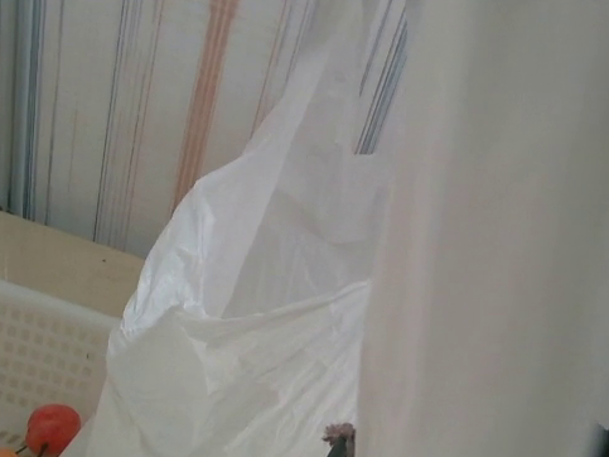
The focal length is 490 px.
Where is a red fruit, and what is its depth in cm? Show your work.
Position in the image: (54, 424)
Opposite edges: (50, 452), (56, 404)
Size in the image = sqrt((56 - 50)**2 + (452 - 404)**2) = 48 px
Real size ~ 3.6 cm
Depth = focal length * real size / size in the image = 490 * 3.6 / 48 = 36.8 cm
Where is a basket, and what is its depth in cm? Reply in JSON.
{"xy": [34, 347], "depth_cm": 38.6}
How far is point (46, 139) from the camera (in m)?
0.680
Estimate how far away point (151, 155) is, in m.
0.685
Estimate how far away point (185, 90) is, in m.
0.648
